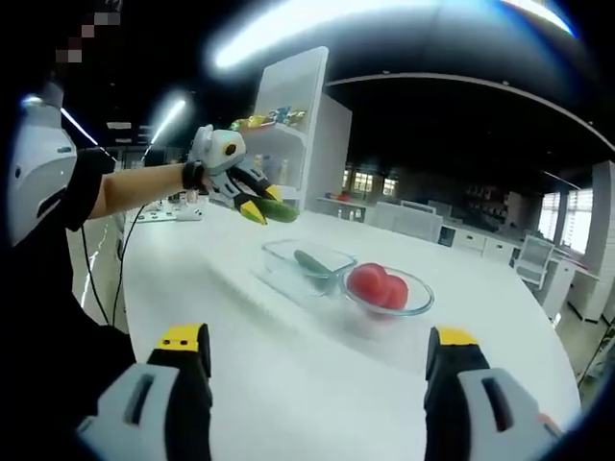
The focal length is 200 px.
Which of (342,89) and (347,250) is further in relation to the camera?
(342,89)

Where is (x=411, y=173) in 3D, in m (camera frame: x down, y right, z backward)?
(-1.102, 1.793, -3.496)

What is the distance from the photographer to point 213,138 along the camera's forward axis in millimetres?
278

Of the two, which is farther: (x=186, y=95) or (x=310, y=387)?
(x=186, y=95)

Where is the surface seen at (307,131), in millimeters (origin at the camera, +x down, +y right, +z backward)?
(-678, -71, -1261)

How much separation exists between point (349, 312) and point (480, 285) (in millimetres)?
476

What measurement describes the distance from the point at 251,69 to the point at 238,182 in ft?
11.966

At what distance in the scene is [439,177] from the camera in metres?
3.232

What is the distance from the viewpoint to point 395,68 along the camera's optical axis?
203.7cm

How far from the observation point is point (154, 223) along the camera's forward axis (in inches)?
25.80

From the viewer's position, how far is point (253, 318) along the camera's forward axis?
28.3cm

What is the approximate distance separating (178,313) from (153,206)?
0.967 meters

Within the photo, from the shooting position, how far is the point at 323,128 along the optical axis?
311.2cm

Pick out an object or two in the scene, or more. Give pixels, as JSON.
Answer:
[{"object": "rectangular glass container", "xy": [306, 266]}]

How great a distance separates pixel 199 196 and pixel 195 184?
145.1 centimetres

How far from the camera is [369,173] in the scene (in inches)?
152.64

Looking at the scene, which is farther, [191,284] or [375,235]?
[375,235]

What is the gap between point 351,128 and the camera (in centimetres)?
385.7
